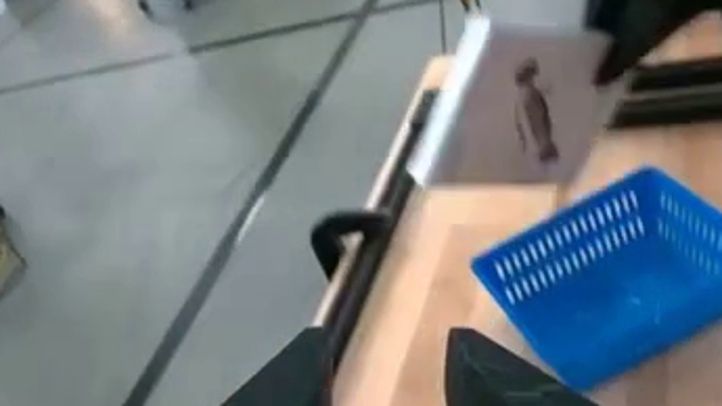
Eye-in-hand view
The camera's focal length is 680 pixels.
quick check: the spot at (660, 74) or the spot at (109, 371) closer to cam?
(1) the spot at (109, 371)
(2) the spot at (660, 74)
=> 2
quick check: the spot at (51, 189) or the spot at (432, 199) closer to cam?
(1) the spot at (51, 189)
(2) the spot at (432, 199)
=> 2
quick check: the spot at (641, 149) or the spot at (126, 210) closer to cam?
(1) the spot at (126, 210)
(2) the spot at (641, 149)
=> 2
